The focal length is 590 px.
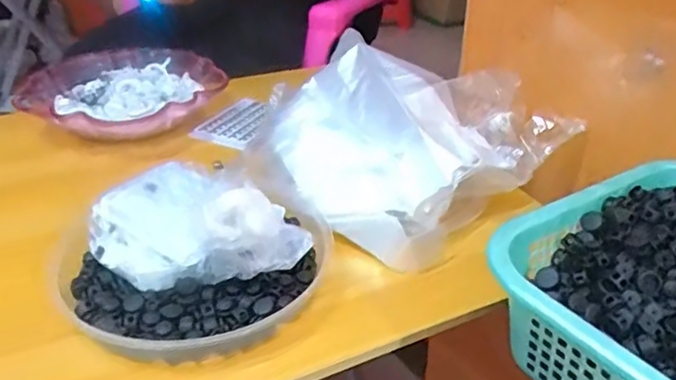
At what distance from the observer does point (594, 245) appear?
0.47 metres

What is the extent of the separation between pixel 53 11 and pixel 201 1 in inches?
61.71

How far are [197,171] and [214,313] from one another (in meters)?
0.16

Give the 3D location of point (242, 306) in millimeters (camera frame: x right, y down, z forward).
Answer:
(-78, 95, 481)

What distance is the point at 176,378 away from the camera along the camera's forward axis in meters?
0.44

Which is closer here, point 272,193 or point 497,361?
point 272,193

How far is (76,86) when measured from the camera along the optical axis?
803mm

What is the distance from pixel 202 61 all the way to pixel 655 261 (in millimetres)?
650

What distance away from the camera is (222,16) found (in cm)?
111.8

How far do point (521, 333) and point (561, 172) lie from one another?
289 millimetres

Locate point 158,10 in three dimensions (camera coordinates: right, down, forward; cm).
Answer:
(-33.1, -33.1, 108.8)

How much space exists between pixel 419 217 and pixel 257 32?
70.7 cm

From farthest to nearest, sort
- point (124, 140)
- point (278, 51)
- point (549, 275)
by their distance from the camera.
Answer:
point (278, 51) > point (124, 140) > point (549, 275)

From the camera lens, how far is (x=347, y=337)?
0.48 metres

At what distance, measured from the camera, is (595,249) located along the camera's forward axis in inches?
18.35

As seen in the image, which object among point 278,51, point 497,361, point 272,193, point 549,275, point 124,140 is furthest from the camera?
point 278,51

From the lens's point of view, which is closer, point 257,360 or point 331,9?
point 257,360

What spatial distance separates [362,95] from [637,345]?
386 millimetres

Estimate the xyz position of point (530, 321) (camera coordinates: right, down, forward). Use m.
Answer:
(0.133, 0.091, 0.409)

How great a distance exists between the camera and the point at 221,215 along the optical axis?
47.6 cm

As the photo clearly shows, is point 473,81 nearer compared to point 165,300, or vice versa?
point 165,300

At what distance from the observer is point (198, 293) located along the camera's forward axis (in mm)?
489

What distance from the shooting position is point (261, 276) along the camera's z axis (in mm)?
496
